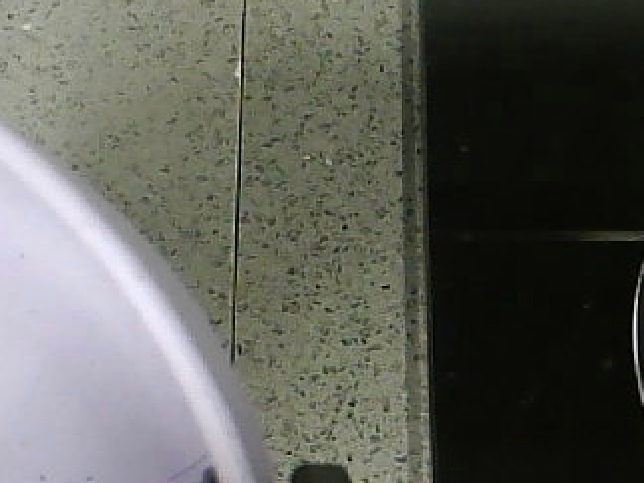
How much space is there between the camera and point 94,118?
0.328 meters

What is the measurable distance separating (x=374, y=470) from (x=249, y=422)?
0.180 metres

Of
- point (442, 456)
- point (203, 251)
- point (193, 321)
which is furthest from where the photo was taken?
point (203, 251)

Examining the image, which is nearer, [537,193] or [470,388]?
[470,388]

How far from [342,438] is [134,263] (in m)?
0.187

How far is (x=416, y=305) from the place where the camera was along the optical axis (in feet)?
0.979

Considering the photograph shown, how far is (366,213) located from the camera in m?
0.312

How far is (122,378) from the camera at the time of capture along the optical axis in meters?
0.123

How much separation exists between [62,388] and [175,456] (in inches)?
0.72

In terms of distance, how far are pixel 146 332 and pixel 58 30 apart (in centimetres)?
24.7

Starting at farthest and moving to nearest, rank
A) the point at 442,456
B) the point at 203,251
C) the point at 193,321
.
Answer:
1. the point at 203,251
2. the point at 442,456
3. the point at 193,321

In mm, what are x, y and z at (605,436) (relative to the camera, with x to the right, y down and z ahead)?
(80, 56, 282)

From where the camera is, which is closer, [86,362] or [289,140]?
[86,362]

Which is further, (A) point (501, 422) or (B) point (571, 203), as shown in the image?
(B) point (571, 203)

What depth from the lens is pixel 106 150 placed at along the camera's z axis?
323mm

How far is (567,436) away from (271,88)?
0.146 meters

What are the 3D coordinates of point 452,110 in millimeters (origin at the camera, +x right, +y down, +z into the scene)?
(42, -43, 326)

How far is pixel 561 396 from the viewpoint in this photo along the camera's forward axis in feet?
0.940

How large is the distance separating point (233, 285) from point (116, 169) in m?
0.057

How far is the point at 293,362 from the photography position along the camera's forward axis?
0.292 m

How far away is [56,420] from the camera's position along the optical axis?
5.02 inches

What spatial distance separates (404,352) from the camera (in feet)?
0.961

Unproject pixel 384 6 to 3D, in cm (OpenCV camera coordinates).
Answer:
(2.1, -8.0, 34.5)
